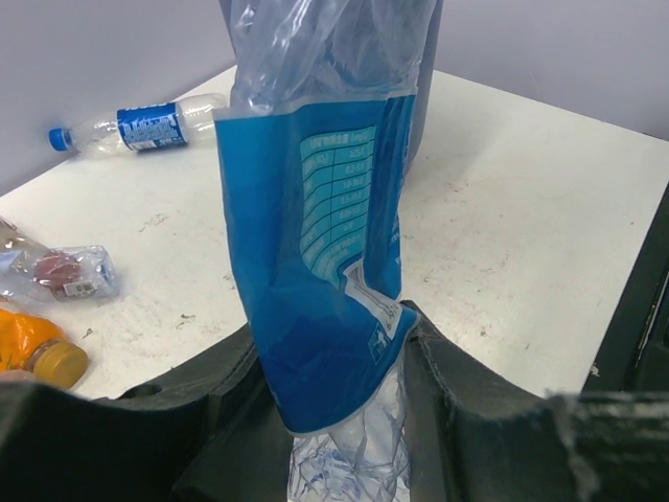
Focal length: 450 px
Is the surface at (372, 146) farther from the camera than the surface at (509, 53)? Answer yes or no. no
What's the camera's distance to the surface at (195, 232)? 0.544m
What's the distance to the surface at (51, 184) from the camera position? 0.623m
